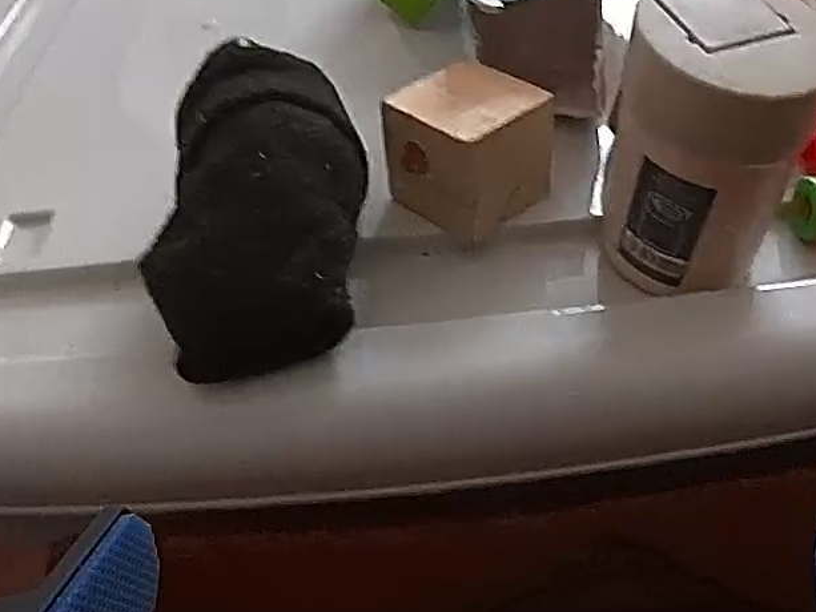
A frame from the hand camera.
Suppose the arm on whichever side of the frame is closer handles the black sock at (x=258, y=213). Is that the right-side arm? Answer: no
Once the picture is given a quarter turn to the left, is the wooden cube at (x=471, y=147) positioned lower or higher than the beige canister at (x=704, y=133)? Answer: lower
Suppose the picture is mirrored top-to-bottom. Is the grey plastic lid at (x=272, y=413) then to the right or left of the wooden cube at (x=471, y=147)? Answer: left
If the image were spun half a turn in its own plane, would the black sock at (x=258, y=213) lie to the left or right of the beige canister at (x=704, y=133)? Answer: right
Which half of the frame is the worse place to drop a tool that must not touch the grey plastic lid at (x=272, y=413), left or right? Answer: left
